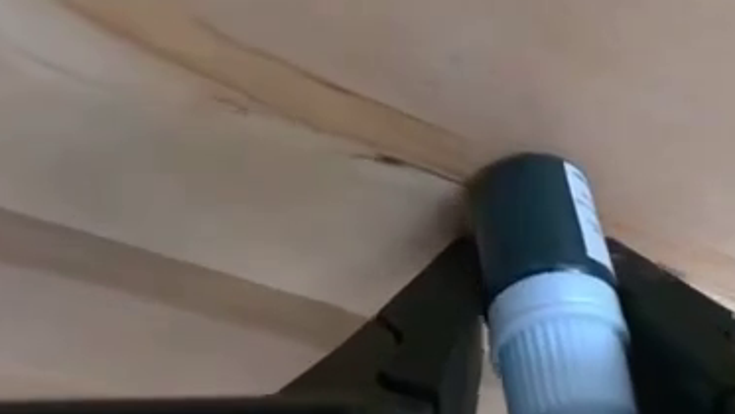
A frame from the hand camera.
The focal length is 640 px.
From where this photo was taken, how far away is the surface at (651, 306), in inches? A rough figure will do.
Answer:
3 inches
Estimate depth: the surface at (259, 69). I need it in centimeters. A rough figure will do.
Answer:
9 centimeters
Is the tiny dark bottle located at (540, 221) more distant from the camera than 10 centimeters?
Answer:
No
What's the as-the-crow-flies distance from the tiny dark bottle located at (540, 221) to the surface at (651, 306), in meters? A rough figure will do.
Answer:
0.02 meters
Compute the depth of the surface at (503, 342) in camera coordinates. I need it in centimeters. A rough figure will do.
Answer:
8 centimeters
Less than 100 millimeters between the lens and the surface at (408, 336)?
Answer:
Yes
